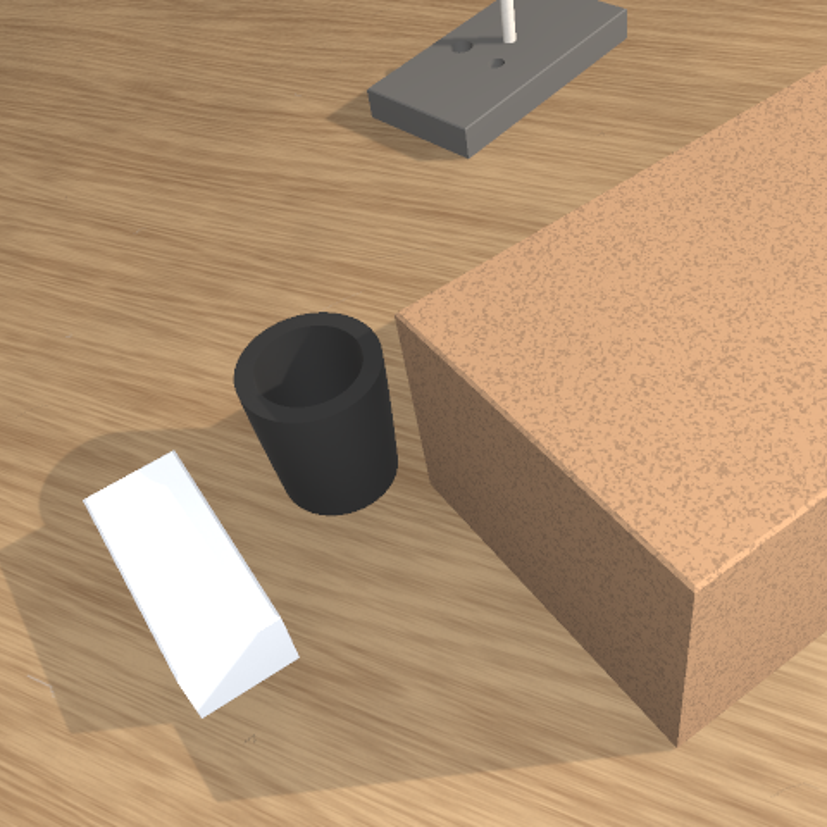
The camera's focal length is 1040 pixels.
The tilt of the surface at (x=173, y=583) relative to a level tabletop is 0°.
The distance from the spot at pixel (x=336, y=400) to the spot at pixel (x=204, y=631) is 6.1 cm.
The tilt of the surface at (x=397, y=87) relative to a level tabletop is 0°.
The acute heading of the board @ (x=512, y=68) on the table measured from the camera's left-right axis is 46°.
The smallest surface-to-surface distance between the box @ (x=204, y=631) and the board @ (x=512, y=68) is 16.3 cm.
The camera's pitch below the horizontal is 48°.
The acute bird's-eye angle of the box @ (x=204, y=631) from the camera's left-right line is 58°.
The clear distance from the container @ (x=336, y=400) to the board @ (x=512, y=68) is 12.5 cm.
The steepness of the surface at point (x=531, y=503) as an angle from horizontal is 90°.
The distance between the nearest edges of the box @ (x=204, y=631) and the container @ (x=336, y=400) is 1.9 cm.
